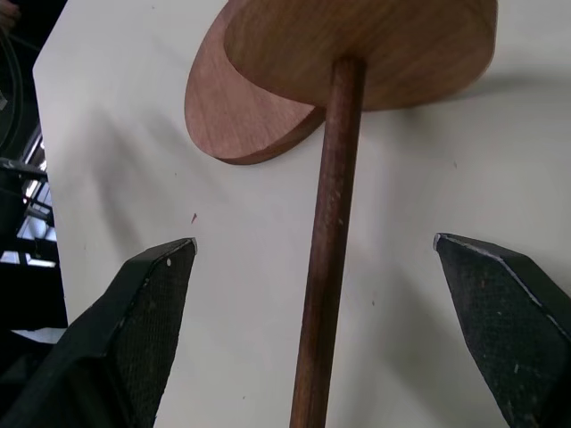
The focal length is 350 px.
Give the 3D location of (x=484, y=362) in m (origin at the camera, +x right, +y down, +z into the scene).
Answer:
(0.045, 0.033, 0.077)

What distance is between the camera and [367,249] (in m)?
0.135

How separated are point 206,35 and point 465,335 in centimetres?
23.6

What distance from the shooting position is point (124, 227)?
25.8cm

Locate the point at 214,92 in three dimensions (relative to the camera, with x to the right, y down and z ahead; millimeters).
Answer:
(-40, -74, 214)

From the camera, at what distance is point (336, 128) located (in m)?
0.109

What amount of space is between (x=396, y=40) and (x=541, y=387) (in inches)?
3.55

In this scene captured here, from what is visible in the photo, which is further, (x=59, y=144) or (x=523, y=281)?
(x=59, y=144)

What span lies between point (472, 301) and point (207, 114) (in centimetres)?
17.9

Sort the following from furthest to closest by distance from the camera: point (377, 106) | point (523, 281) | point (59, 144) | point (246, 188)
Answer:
point (59, 144)
point (246, 188)
point (377, 106)
point (523, 281)

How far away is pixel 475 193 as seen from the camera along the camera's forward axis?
11.8 cm

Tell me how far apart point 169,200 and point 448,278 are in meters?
0.184

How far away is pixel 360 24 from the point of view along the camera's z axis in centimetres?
9.6

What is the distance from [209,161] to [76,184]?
0.628 feet

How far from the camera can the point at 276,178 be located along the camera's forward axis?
18.3 centimetres

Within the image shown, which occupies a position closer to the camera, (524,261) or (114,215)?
(524,261)

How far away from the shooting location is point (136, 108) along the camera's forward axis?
297mm

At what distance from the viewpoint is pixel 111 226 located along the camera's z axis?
0.885 ft

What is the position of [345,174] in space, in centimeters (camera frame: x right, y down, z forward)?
(2.0, -1.2, 10.7)

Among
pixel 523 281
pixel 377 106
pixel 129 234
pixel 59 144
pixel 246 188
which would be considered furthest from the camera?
pixel 59 144

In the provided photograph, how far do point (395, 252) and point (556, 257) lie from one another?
0.154 feet

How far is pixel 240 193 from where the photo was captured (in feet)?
0.642

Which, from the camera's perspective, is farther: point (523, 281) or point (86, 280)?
point (86, 280)
